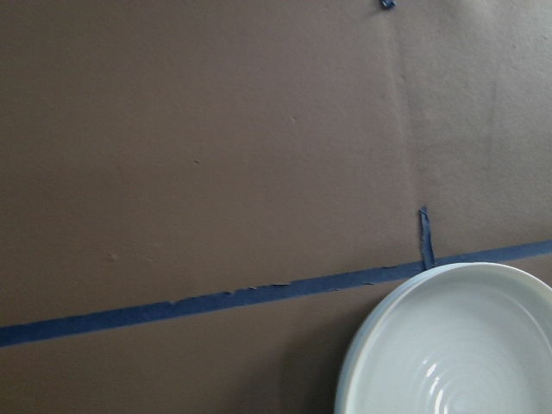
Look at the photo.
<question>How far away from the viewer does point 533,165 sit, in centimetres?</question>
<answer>30 centimetres</answer>
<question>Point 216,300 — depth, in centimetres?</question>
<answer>25 centimetres</answer>
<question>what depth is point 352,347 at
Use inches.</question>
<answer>10 inches</answer>
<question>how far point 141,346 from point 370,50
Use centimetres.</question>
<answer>25 centimetres</answer>
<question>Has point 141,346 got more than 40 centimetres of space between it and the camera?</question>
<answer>No</answer>
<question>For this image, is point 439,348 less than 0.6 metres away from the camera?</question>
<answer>Yes</answer>
